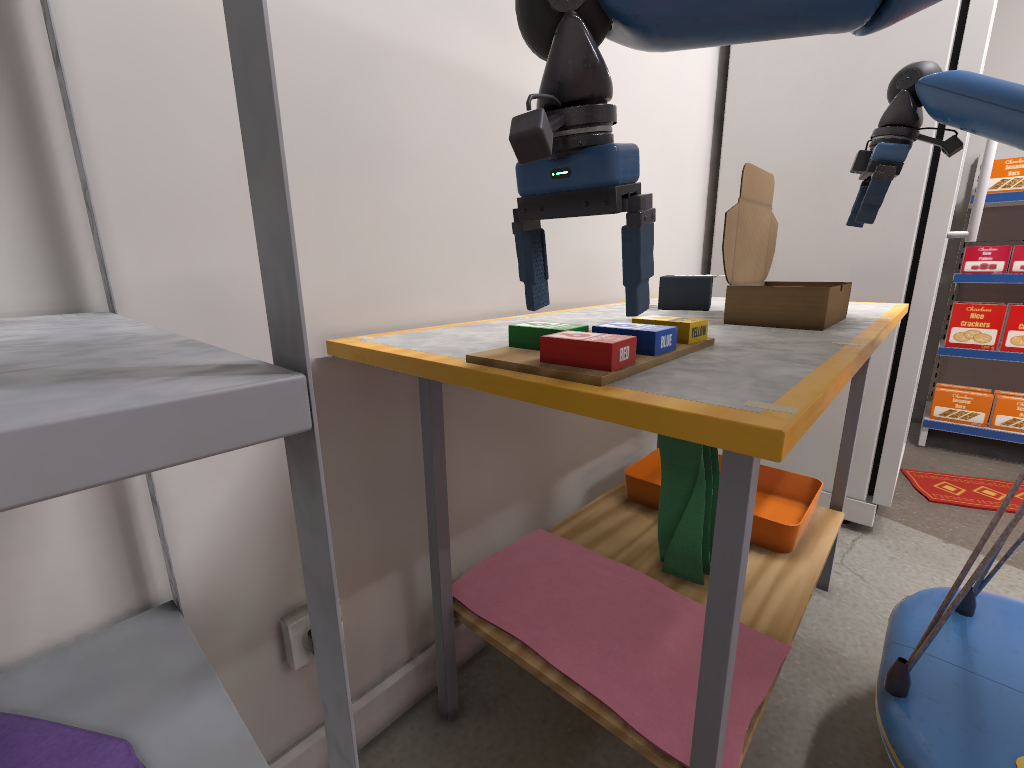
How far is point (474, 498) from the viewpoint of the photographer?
3.301 ft

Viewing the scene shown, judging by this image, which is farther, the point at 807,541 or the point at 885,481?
the point at 885,481

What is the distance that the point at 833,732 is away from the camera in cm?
88.2

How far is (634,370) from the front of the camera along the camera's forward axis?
44.4cm

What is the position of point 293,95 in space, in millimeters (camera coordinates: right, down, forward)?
(-290, -383, 619)

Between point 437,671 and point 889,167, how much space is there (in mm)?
1236

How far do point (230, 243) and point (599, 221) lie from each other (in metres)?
0.868

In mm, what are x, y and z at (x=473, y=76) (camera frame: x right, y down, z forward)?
(-68, -547, 830)

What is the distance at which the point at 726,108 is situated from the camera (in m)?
1.555

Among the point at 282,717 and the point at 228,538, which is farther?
the point at 282,717

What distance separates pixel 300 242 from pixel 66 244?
9.61 inches

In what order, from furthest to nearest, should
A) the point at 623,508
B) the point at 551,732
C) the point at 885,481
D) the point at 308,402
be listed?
the point at 885,481
the point at 623,508
the point at 551,732
the point at 308,402

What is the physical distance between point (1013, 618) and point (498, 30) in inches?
53.84

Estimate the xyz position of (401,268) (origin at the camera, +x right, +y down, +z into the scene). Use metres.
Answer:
(-0.185, -0.194, 0.783)

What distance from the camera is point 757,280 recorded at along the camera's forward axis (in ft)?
2.950

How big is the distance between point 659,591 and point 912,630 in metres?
0.399

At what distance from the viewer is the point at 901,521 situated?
159.3cm

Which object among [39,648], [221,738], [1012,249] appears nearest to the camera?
[221,738]

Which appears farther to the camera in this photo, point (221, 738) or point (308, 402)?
point (221, 738)

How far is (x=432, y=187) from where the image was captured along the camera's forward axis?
0.803 metres

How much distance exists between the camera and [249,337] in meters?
0.626

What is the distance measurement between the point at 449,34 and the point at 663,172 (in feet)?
2.744

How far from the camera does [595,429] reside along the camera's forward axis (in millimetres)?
1341
